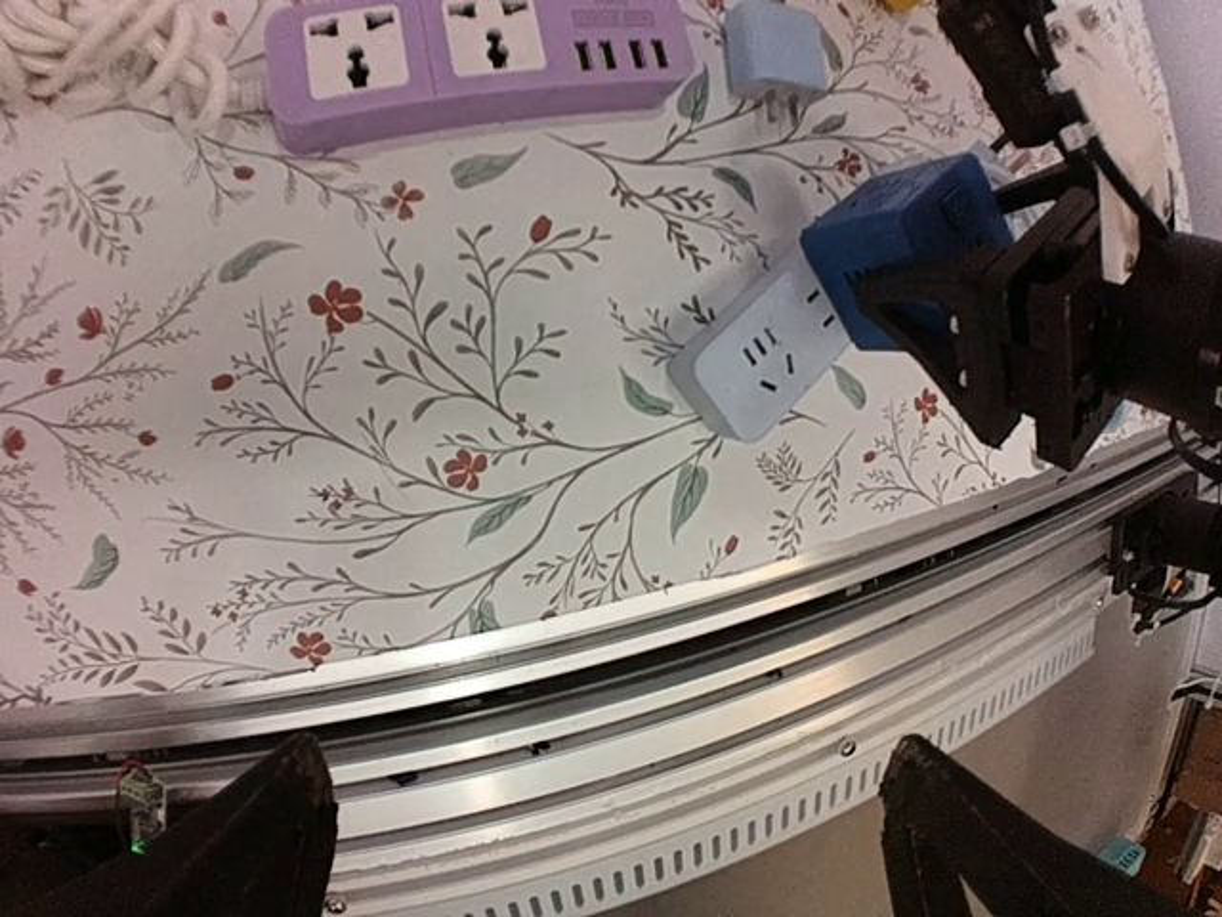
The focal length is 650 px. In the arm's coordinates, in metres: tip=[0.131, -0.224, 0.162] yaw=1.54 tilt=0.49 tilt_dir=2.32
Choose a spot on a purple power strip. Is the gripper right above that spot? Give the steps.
Purple power strip: pixel (363, 71)
Where the gripper would land: (458, 549)
Gap right in the picture ~ -0.038 m
Gap up in the picture ~ 0.170 m
Picture right, in the arm's axes = (cos(yaw), sin(yaw)) = (cos(1.54), sin(1.54)) = (0.031, 1.000)
Picture up, in the arm's axes = (-sin(yaw), cos(yaw)) = (-1.000, 0.031)
Move = gap right * picture right + gap up * picture up = -0.038 * (0.031, 1.000) + 0.170 * (-1.000, 0.031) = (-0.171, -0.033) m
New position = tip + move = (0.131, -0.224) + (-0.171, -0.033) = (-0.040, -0.257) m
Distance to move = sqrt((-0.171)**2 + (-0.033)**2) = 0.174 m
Lined up (within 0.02 m)? 0.174 >= 0.02, so no
